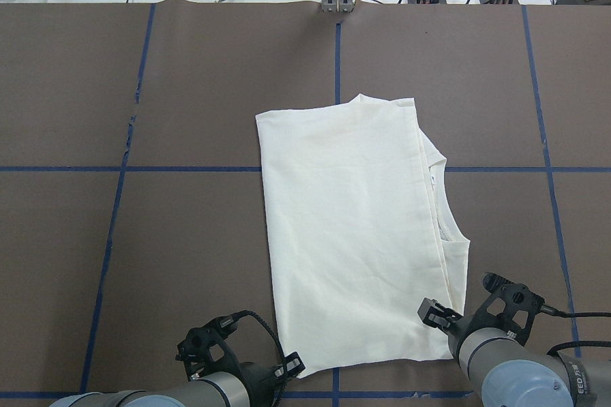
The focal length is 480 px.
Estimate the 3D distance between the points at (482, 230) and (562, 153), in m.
0.231
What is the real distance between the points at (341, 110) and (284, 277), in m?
0.337
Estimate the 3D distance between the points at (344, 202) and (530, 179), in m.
0.353
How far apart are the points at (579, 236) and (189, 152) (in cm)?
73.6
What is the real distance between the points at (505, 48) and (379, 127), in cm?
33.7
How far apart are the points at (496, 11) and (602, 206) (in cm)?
48.0
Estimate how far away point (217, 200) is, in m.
0.874
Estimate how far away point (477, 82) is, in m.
0.974
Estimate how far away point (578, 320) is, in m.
0.800
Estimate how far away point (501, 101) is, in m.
0.958
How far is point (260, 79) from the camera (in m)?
0.974
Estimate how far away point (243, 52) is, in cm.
99.1
